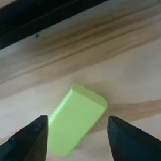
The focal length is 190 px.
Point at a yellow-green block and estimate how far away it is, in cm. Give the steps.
Location: (76, 119)
Edge pixels: (54, 109), (86, 132)
Apparent size = √((86 − 54)² + (132 − 109)²) = 39 px
True size ≈ 3.0 cm
Distance from the camera = focal length × true size ÷ apparent size = 190 × 3.0 ÷ 39 = 14.6 cm
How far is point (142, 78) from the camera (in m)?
0.134
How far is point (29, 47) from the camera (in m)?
0.131
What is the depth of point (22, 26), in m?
0.106
